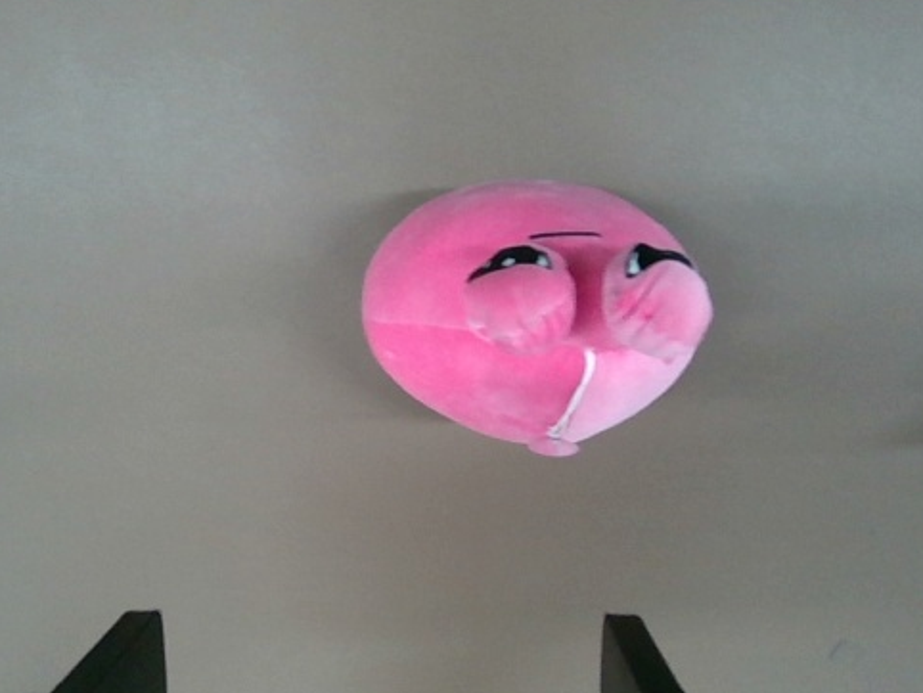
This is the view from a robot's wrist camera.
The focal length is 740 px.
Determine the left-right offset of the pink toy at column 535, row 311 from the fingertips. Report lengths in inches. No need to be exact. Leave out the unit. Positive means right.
+2
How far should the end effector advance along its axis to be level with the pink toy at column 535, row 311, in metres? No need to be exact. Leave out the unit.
0.14
